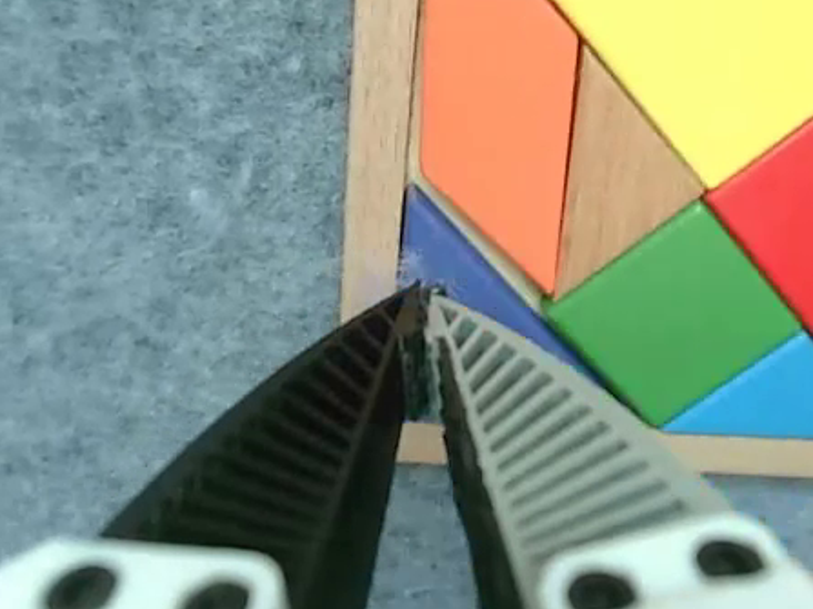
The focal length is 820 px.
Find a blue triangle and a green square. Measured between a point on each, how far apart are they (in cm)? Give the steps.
Blue triangle: pixel (792, 395), depth ≈ 16.1 cm
Green square: pixel (679, 313), depth ≈ 15.4 cm
Gap in the image plane ≈ 2.9 cm
Depth gap = 16.1 - 15.4 = 0.7 cm
Total distance = √(gap in the image plane² + depth gap²) = √(2.9² + 0.7²) = 3.0 cm
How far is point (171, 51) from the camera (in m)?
0.14
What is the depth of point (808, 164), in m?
0.15
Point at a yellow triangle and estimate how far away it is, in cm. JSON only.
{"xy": [735, 17], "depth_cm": 13.7}
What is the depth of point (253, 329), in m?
0.16
